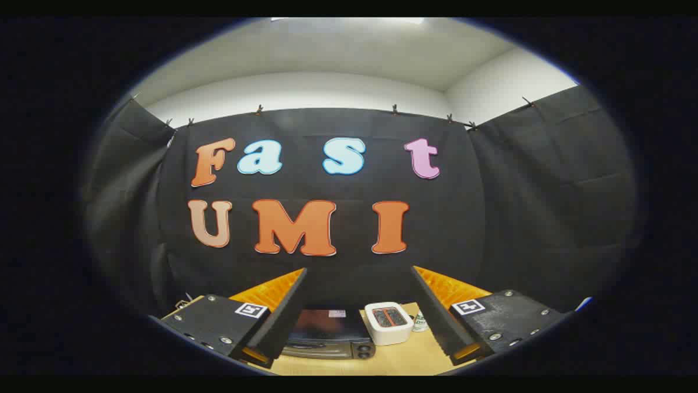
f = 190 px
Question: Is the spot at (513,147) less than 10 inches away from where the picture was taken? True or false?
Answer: false

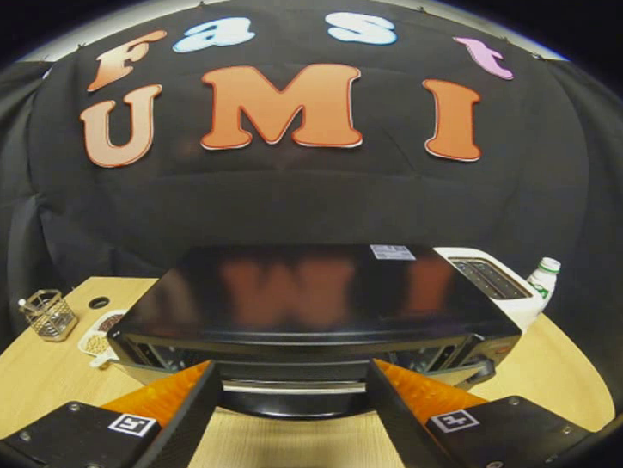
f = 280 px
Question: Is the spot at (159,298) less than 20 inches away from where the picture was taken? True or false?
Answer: true

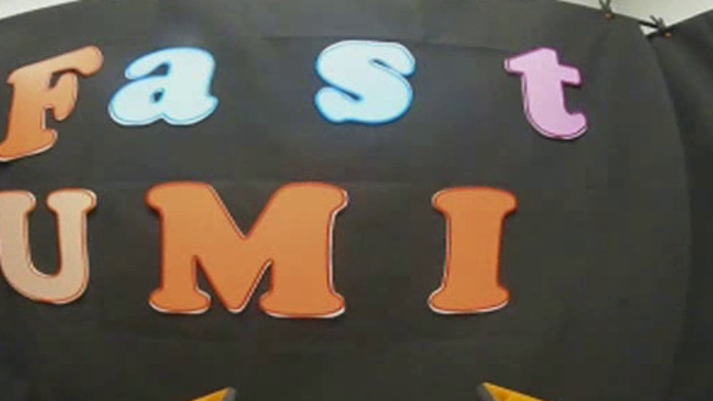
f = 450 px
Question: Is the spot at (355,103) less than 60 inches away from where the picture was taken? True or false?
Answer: true

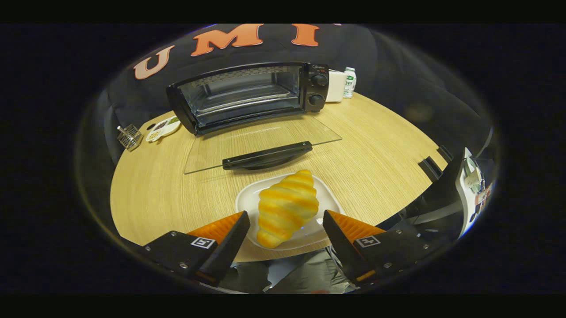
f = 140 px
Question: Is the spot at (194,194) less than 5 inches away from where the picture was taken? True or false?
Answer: false

